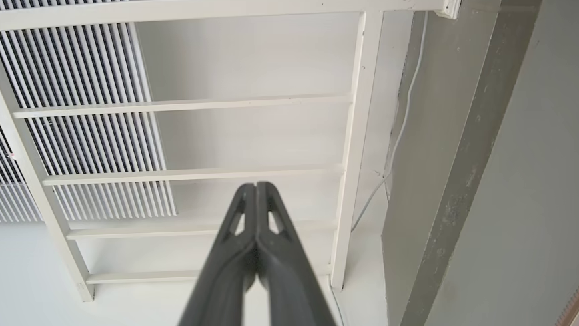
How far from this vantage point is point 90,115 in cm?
78.0

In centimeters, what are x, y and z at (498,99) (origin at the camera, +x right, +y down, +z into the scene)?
(39.4, -12.1, 66.8)

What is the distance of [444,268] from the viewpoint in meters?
0.905

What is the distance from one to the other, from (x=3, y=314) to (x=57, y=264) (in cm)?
24.5

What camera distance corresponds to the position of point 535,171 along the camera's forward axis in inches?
24.49

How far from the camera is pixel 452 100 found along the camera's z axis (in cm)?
73.4

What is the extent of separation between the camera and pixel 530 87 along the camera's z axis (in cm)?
62.5

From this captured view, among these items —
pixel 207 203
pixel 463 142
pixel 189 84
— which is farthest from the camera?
pixel 207 203

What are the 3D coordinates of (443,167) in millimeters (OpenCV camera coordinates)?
(341, 11, 777)

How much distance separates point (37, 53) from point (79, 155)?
0.282 metres

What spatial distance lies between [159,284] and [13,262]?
1.836 feet

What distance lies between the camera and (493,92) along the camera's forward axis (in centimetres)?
66.1

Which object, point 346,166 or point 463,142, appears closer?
point 463,142

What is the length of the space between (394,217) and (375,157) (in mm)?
210

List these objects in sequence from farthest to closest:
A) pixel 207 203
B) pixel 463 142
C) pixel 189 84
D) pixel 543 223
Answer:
pixel 207 203, pixel 189 84, pixel 463 142, pixel 543 223

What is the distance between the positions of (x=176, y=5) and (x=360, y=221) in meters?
0.891

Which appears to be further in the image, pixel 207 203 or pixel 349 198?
pixel 207 203

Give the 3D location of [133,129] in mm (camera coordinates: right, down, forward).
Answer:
(-414, -87, 820)

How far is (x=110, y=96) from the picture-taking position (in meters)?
0.777

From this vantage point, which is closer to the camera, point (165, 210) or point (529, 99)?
point (529, 99)

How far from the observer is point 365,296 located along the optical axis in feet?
3.700

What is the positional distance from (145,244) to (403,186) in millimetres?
849

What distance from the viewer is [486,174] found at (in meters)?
0.748
